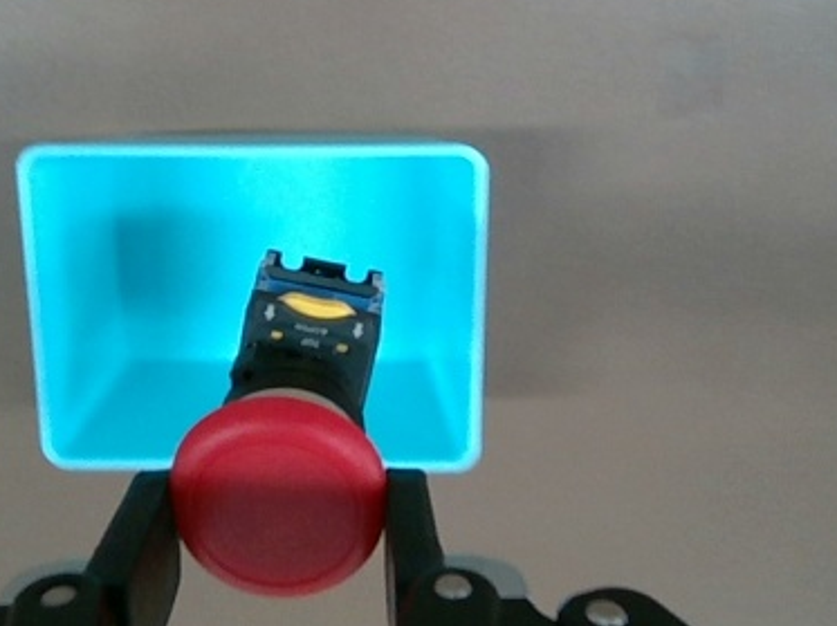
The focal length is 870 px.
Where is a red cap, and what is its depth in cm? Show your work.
Position in the image: (279, 483)
Edge pixels: (173, 495), (384, 495)
Size in the image = 384 − 173 = 211 px
Real size ≈ 3.6 cm
Distance from the camera = focal length × real size / size in the image = 870 × 3.6 / 211 = 14.8 cm
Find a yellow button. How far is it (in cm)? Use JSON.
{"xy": [310, 306], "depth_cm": 18.5}
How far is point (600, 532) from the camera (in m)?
0.363
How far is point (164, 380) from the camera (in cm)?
33.3
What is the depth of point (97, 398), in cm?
31.5
